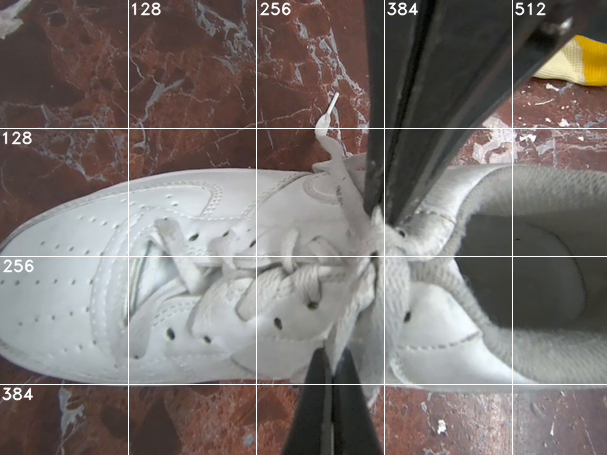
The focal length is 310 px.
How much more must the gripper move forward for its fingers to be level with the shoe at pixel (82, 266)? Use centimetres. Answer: Approx. 3.5 cm.
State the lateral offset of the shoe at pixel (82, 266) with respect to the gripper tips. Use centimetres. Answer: Roughly 9.5 cm to the left.
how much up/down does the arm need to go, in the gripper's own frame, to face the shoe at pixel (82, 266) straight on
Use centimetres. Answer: A correction of 0.8 cm up.
